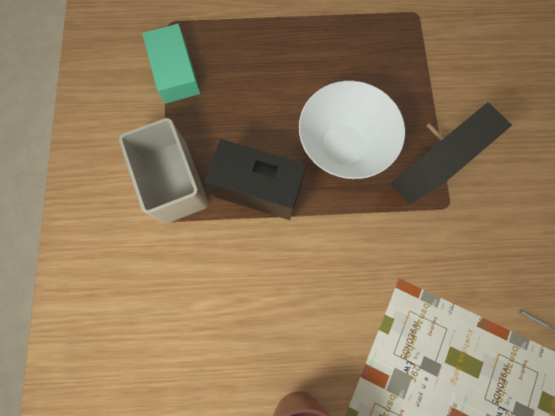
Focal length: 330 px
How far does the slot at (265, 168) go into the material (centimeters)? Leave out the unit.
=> 1.2
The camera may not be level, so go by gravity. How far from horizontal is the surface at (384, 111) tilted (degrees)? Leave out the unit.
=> 57
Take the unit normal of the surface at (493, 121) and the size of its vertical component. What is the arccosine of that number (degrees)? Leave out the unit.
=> 0
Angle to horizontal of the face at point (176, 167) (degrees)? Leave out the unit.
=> 0
